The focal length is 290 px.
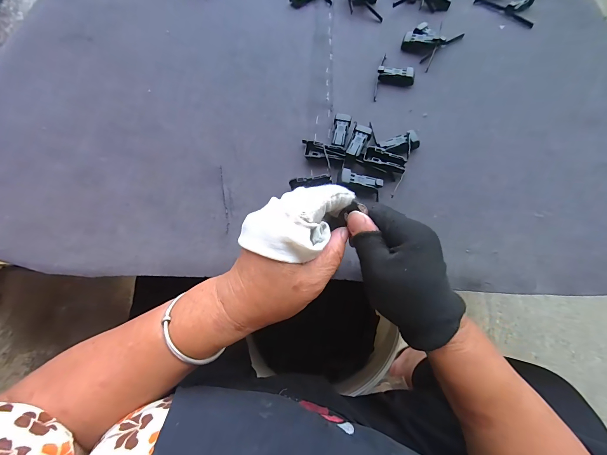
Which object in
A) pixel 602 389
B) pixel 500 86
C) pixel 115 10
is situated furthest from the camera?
pixel 602 389

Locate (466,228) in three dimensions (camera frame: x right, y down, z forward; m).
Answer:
(0.171, 0.001, 0.308)

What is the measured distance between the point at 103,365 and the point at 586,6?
74.6 cm

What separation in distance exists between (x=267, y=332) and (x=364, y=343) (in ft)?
0.634

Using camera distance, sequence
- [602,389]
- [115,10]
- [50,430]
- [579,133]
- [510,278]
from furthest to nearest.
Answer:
[602,389]
[115,10]
[579,133]
[510,278]
[50,430]

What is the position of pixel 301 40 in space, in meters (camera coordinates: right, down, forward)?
(-0.002, -0.280, 0.438)

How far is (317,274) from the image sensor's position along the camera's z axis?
0.715 ft

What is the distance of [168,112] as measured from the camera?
391 millimetres

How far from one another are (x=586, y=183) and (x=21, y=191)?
0.649 metres

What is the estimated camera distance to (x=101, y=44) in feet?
1.474

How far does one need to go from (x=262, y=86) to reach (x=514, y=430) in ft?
1.463

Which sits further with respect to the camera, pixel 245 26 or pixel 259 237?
pixel 245 26

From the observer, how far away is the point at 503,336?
2.441 ft

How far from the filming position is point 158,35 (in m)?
0.457

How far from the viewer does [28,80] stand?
1.371ft

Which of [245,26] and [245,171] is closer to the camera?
[245,171]

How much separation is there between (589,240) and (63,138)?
621mm

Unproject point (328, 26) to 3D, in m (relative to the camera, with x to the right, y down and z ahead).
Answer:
(0.038, -0.306, 0.447)

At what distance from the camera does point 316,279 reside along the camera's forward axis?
216 mm

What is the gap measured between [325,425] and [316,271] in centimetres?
11.5

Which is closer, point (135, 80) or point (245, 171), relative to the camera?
point (245, 171)

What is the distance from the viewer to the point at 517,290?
0.927 feet

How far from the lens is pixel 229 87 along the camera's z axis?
0.407 metres
